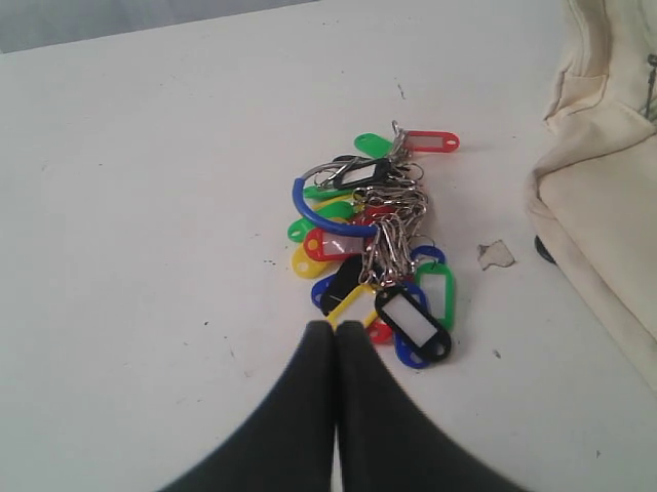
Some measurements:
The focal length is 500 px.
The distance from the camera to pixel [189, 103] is 49.7 centimetres.
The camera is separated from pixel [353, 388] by 8.6 centimetres.
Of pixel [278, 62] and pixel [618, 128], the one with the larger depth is pixel [278, 62].
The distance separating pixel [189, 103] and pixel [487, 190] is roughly 30.0 centimetres.
